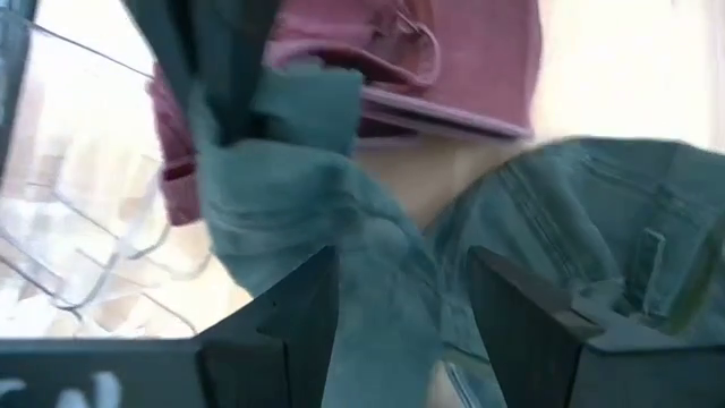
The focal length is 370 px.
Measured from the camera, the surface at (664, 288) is 21 cm away.
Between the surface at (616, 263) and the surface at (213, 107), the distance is 26 cm.
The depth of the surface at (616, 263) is 24 cm.
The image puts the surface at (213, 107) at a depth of 10 cm.
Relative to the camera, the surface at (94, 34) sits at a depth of 42 cm.
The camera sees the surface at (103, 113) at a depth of 40 cm.
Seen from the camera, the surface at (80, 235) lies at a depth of 39 cm.
